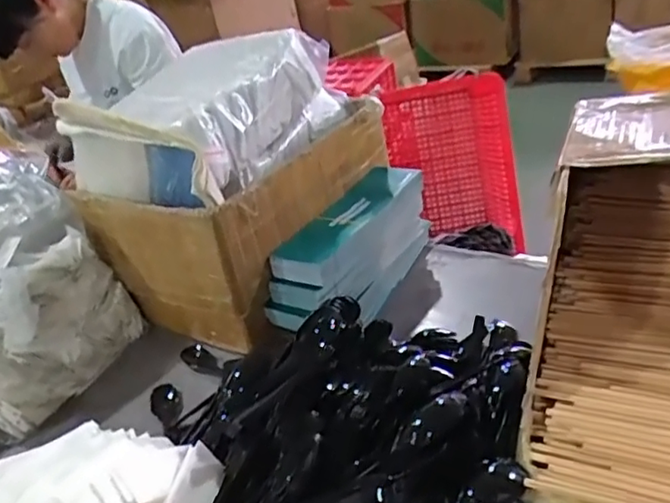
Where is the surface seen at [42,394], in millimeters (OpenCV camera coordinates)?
(-366, 178, 755)

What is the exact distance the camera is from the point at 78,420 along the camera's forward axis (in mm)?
754

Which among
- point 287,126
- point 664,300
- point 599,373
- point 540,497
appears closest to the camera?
point 540,497

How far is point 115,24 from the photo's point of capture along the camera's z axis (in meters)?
1.289

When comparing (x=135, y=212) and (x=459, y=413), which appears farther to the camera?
(x=135, y=212)

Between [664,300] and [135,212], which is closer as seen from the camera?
[664,300]

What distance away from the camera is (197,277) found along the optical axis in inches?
29.41

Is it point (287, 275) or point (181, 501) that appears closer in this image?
point (181, 501)

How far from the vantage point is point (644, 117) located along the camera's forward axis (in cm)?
69.5

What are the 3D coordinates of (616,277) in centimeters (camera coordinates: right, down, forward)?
(30.4, 2.8, 65.4)

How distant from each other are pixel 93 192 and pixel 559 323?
0.612 m

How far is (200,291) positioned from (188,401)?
140mm

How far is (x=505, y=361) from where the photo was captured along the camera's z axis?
656 millimetres

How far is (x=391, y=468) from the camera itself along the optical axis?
0.520 meters

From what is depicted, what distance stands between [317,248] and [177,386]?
0.255 metres

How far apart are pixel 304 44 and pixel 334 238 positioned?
302mm

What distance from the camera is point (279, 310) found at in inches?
30.32

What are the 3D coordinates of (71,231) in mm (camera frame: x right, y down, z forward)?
(-348, -27, 800)

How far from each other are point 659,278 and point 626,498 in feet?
0.861

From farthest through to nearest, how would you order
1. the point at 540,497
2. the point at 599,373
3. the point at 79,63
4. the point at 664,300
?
the point at 79,63 → the point at 664,300 → the point at 599,373 → the point at 540,497

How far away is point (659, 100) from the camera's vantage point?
0.726 metres

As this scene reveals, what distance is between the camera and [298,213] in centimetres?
86.2

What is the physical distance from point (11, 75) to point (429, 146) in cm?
149.2
